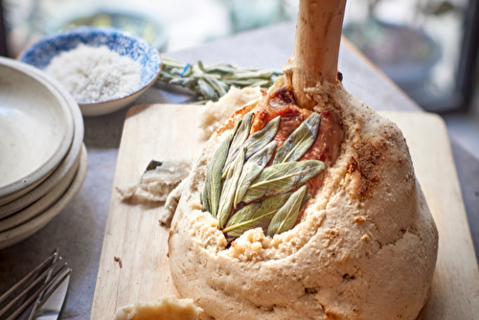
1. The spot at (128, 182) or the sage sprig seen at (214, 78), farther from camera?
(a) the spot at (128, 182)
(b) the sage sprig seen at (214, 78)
b
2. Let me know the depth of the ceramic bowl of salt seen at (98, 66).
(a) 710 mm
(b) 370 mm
a
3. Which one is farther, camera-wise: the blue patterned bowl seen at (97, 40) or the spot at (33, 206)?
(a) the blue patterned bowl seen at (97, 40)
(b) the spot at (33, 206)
a
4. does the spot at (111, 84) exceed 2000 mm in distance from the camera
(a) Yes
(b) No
b
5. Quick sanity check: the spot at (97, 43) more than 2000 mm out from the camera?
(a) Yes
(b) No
b
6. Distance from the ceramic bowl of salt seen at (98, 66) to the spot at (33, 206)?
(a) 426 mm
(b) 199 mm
b
